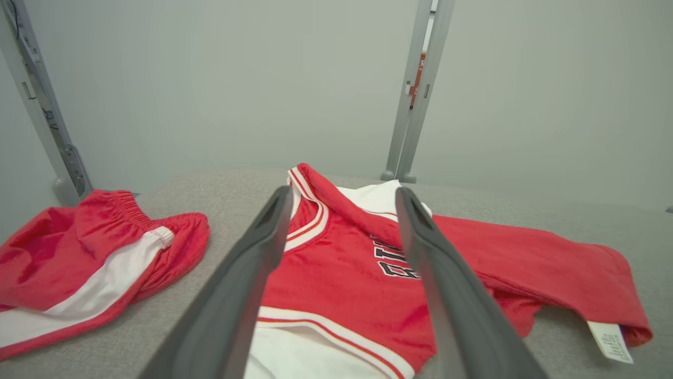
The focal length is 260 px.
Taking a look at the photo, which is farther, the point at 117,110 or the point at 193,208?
the point at 117,110

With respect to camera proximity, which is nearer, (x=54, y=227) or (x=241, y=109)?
(x=54, y=227)

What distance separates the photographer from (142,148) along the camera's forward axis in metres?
0.776

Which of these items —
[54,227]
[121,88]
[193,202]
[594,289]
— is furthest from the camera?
[121,88]

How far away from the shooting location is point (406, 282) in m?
0.244

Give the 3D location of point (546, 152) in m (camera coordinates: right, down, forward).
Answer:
(0.614, -0.080, 0.727)

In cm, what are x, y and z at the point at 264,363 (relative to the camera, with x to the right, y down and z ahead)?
(-5.0, 13.0, 17.6)

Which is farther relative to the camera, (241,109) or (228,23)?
(241,109)

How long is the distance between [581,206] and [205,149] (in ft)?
2.995

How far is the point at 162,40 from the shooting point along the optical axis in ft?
2.060

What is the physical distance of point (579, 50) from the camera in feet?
1.954

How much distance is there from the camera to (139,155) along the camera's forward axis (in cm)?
78.9

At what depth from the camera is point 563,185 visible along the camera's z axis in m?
0.773

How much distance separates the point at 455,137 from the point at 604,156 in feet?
1.511

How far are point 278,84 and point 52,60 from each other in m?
0.627

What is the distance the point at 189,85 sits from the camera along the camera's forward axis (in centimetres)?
68.0

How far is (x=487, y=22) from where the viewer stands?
58.2 cm

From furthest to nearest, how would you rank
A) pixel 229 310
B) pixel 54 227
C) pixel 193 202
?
pixel 193 202, pixel 54 227, pixel 229 310

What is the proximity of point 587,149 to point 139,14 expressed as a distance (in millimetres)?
1257

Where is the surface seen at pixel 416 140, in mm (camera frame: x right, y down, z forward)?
(231, -113, 733)

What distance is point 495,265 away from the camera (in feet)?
0.819

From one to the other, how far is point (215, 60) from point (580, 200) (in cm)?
116.6

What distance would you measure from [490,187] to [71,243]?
36.41 inches
